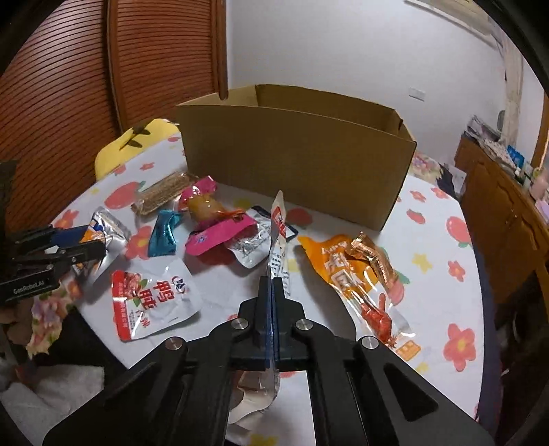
Query: Estimate how far from the lens the open brown cardboard box at column 295, row 165 is.
A: 23.3 centimetres B: 44.9 centimetres C: 12.1 centimetres D: 6.3 centimetres
Result: A
Query: Quick one: depth of the spot at pixel column 278, row 164?
A: 13.2 centimetres B: 24.3 centimetres
Result: B
Query: Nearer to camera: the small copper foil wrapper at column 372, row 257, or the spot at pixel column 283, row 108?
A: the spot at pixel column 283, row 108 B: the small copper foil wrapper at column 372, row 257
Result: B
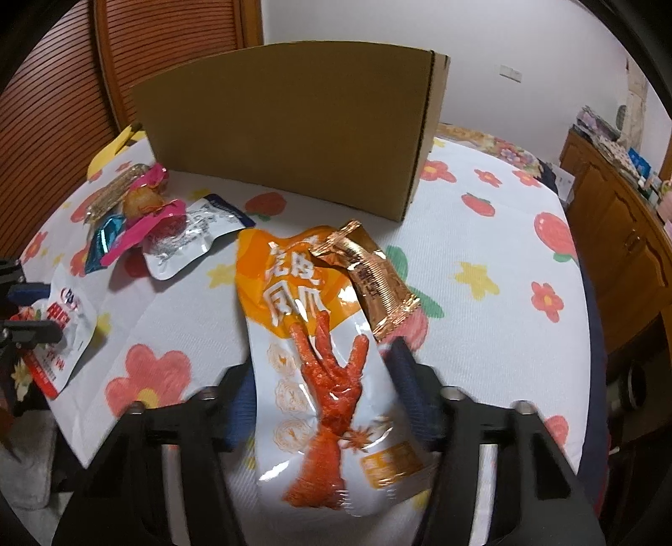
Query: Estimate how far from the lens the spot at pixel column 267, row 352 is.
A: 4.9 centimetres B: 2.3 centimetres C: 1.0 centimetres D: 10.7 centimetres
Result: D
Query: Quick one: depth of the small copper sachet at column 374, row 277?
A: 8.2 centimetres B: 13.5 centimetres C: 22.2 centimetres D: 5.0 centimetres
Result: B
Query: Nearer to camera: the spot at pixel column 267, row 104, or the orange chicken-feet pack at column 319, row 357?
A: the spot at pixel column 267, row 104 B: the orange chicken-feet pack at column 319, row 357
Result: B
